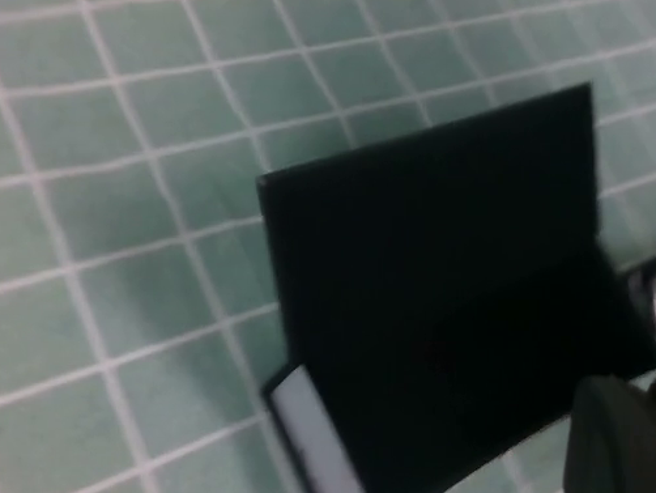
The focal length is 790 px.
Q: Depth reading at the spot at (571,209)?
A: approx. 33.9 cm
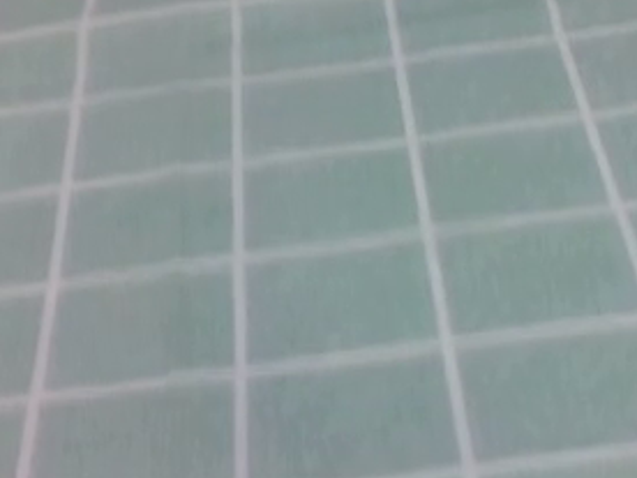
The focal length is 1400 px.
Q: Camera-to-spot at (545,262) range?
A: approx. 35.7 cm
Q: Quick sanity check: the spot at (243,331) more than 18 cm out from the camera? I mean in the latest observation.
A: yes
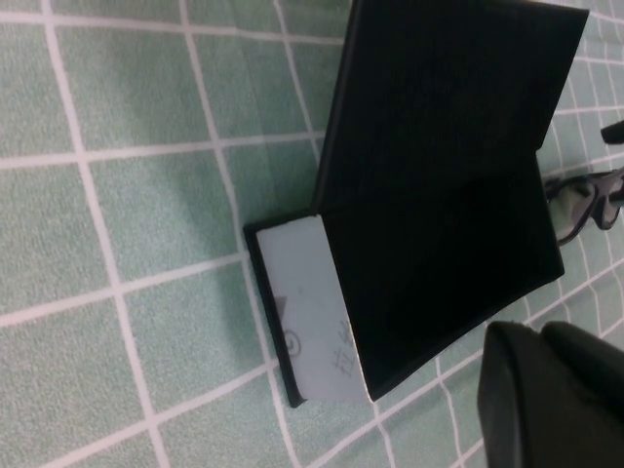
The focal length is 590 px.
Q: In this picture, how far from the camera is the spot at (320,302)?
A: approx. 18.7 cm
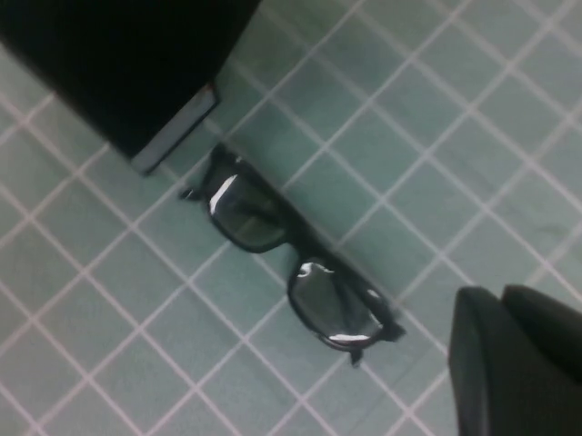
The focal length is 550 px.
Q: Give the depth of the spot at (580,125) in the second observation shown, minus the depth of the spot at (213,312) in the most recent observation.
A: 5.4 cm
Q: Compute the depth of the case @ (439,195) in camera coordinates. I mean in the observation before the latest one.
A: approx. 23.1 cm
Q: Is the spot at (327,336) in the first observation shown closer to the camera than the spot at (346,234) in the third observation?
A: no
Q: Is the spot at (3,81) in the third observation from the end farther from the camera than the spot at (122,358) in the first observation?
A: yes
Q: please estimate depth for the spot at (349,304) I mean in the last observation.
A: approx. 34.5 cm
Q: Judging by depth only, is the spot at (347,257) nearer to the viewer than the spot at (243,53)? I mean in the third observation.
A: yes
